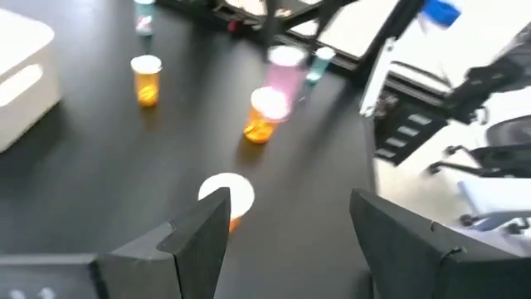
<question>Left of the end effector or right of it, where's the white bin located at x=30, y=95?</question>
<answer>Confirmed: left.</answer>
<question>distance gripper fingertips→the white cap located at x=146, y=63? I need it in centimeters.</question>
<answer>Distance is 29.7 cm.</answer>
<question>Need the vertical delta between the gripper's pointing axis and the white bin in tool coordinates. I need it in centimeters.</question>
<answer>1.6 cm up in the tool frame.</answer>
<question>what is distance of the white bin to the camera
I need it in centimeters.</question>
<answer>Roughly 28.3 cm from the viewpoint.</answer>
